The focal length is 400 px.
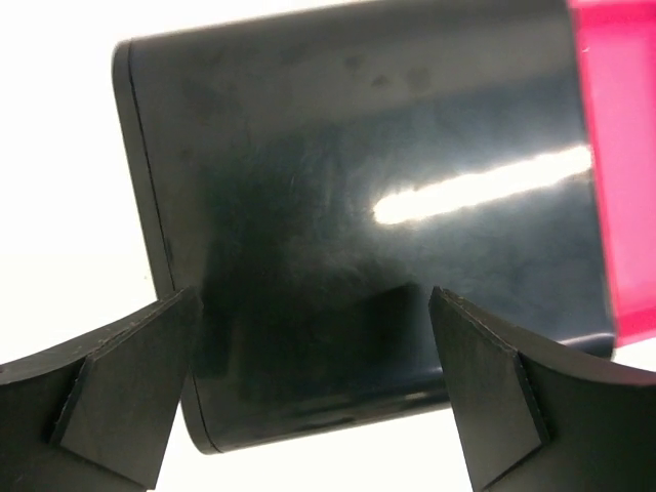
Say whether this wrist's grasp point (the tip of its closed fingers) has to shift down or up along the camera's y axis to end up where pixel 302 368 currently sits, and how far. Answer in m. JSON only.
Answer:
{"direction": "down", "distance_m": 0.032}

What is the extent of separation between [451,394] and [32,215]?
36.2 cm

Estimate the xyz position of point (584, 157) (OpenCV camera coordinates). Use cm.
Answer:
(10.5, -3.7, 16.5)

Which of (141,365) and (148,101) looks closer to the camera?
(141,365)

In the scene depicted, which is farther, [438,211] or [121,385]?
[438,211]

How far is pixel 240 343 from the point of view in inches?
6.48

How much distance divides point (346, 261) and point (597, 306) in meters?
0.109

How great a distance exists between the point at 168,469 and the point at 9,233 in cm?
24.4

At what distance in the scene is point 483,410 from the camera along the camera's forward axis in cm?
10.2

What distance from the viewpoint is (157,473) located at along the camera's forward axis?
11.4 centimetres

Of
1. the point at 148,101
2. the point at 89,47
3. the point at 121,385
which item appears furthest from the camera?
the point at 89,47

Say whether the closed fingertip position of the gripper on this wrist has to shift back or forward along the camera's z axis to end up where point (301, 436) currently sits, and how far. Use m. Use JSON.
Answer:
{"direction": "forward", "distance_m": 0.029}

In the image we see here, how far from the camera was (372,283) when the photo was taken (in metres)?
0.165

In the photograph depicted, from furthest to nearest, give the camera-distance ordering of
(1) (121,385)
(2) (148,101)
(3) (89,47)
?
1. (3) (89,47)
2. (2) (148,101)
3. (1) (121,385)

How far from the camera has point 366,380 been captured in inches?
6.64

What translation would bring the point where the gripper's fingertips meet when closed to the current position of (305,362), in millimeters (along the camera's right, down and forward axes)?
(-4, 29, 17)

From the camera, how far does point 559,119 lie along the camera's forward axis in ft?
0.535

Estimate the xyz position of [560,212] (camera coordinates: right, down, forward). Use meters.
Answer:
(0.095, -0.014, 0.166)

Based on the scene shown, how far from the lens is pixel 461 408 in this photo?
11.8cm

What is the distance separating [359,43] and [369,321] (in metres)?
0.112

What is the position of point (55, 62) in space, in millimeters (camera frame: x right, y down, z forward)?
(-227, -152, 327)

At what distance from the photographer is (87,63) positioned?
328 mm

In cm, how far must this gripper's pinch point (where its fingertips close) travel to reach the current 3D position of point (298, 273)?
1.7

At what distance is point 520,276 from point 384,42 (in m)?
0.110

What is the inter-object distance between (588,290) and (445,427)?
0.236 meters

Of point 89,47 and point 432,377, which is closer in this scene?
point 432,377

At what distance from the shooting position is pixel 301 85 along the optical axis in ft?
0.521
